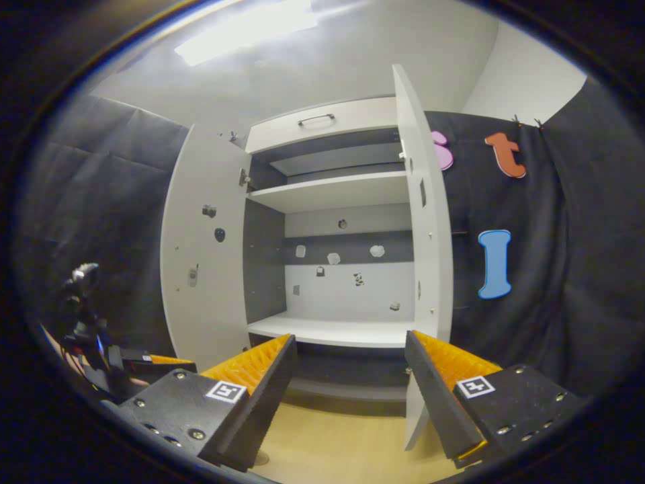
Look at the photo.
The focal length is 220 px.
true distance the surface at (373, 234) to the surface at (453, 187) (centimeters)	42.2
distance from camera to the surface at (373, 234) (centimeters)	76.1
the surface at (453, 187) depth value (centimeters)	74.6
nearer to lens (the surface at (236, 154) / the surface at (473, 313))	surface at (236, 154)
depth at the surface at (244, 333) (centimeters)	56.8
estimated depth of the surface at (265, 177) (centimeters)	74.7
